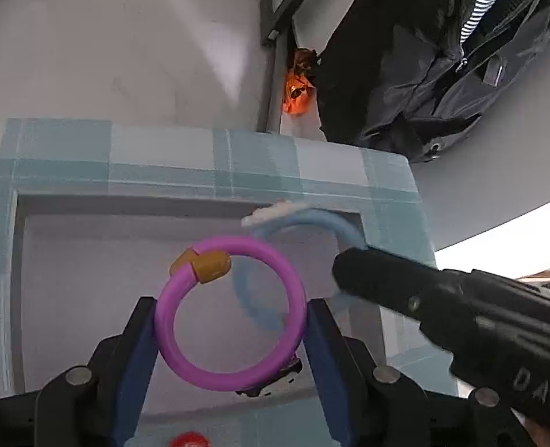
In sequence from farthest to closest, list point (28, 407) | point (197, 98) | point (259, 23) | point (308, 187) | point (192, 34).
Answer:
point (259, 23) → point (192, 34) → point (197, 98) → point (308, 187) → point (28, 407)

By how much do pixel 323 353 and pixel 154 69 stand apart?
84.3cm

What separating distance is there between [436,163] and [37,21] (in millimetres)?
960

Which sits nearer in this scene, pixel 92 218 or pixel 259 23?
pixel 92 218

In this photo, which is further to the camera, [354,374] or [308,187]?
[308,187]

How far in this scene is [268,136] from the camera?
0.269 metres

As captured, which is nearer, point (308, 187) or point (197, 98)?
point (308, 187)

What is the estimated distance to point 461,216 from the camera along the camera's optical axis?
0.476 meters

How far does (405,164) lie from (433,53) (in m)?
0.149

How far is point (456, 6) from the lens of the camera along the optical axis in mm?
258

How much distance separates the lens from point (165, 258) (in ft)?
0.646

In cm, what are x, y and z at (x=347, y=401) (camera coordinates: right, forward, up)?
(1.8, 7.3, -4.1)

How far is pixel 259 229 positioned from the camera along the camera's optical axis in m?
0.140

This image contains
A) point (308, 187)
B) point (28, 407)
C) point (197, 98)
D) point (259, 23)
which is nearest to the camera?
point (28, 407)

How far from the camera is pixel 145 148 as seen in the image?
0.706 feet

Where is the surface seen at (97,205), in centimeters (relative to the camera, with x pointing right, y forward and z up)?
(-7.7, 14.1, 0.8)

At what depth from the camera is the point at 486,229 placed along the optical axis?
1.430ft

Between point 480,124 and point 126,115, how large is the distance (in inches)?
26.57

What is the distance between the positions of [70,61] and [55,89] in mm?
96

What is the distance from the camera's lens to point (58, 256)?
166 millimetres

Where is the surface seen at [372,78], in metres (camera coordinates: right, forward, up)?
(0.133, 0.428, 0.189)

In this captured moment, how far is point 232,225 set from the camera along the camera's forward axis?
0.641ft

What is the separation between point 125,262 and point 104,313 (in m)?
0.031
